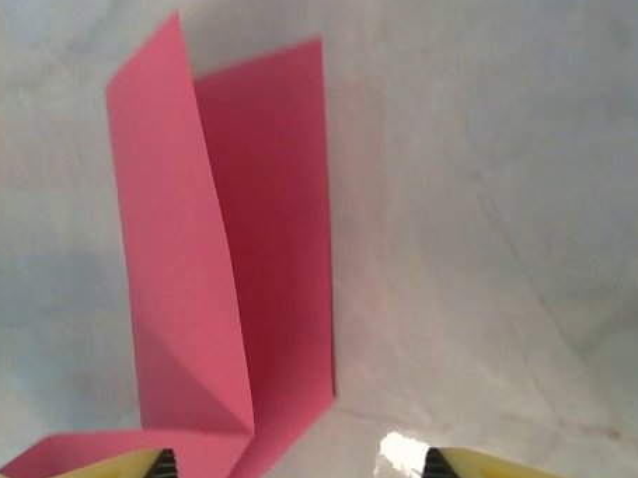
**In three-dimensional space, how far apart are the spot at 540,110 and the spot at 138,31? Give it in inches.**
5.7 in

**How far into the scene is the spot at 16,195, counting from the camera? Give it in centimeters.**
27.1 cm

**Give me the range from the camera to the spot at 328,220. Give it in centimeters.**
14.8 cm

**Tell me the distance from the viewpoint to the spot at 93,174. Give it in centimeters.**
22.2 cm

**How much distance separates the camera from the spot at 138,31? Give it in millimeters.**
197 mm

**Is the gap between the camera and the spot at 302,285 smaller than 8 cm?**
no

